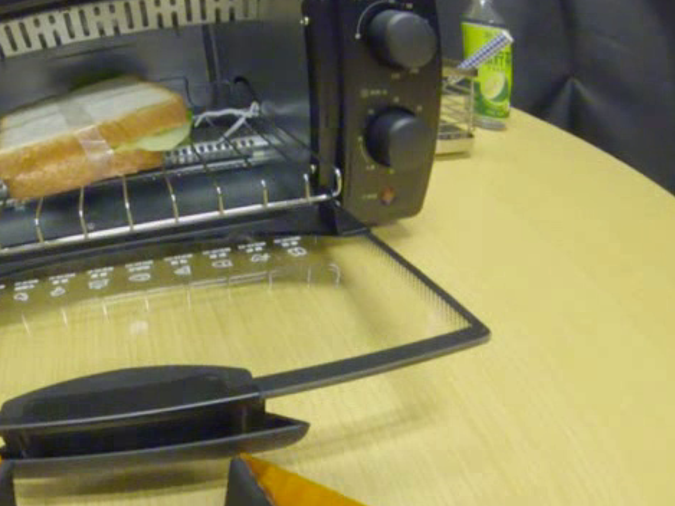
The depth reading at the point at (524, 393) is 21 centimeters.
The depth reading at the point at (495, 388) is 21 centimeters.
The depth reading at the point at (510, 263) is 31 centimeters.
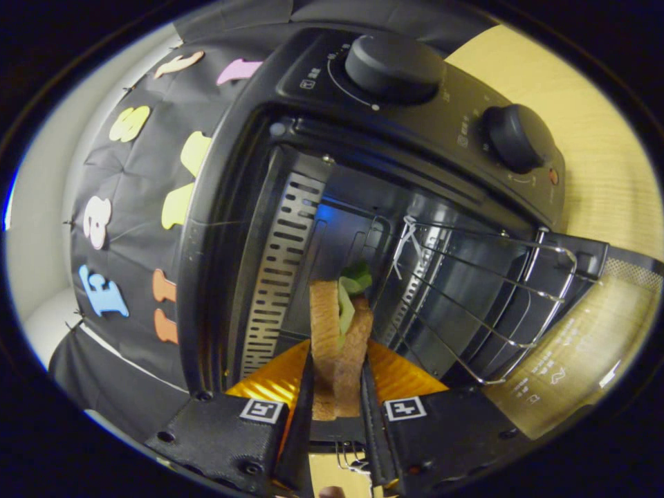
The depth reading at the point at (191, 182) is 61 centimeters.
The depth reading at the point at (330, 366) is 11 centimeters.
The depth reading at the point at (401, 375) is 9 centimeters.
